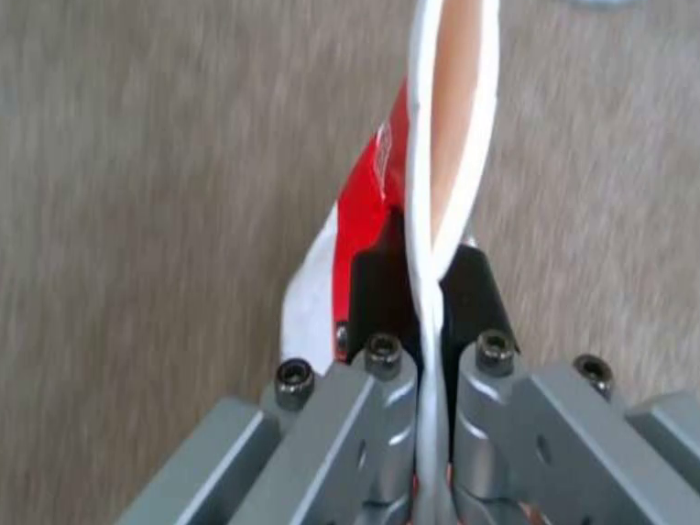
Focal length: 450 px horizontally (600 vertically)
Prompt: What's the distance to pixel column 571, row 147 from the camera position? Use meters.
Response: It's 0.26 m away.

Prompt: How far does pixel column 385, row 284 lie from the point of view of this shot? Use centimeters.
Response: Close to 11 cm.

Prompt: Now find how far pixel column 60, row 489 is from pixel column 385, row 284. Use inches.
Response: My estimate is 5 in.

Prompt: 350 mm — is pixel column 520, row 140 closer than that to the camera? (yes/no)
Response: yes

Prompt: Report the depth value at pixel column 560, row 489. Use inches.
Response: It's 3 in away.

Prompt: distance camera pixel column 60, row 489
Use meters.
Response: Approximately 0.15 m.

